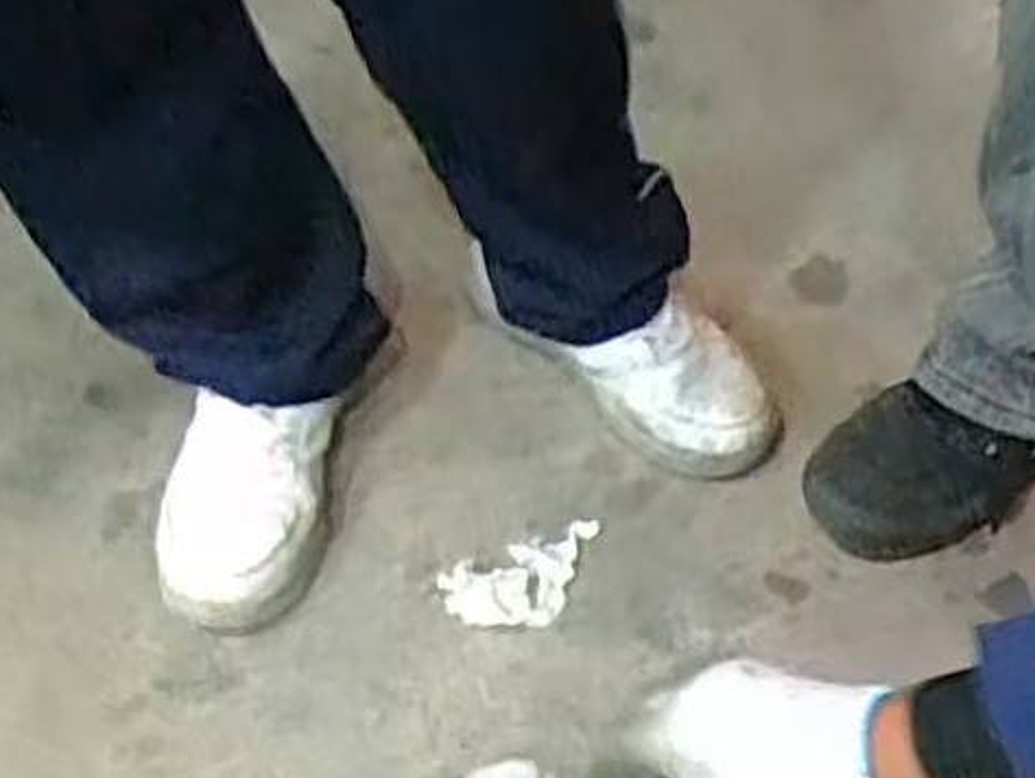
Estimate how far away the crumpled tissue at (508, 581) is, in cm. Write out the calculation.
Edge pixels: (434, 586), (602, 528)
Actual size: about 10.6 cm
Size in pixels = sqrt((602 - 434)^2 + (586 - 528)^2) = 178 px
Focal length: about 1420 px
Depth = focal length * actual size / size in pixels = 1420 * 10.6 / 178 = 84.6 cm
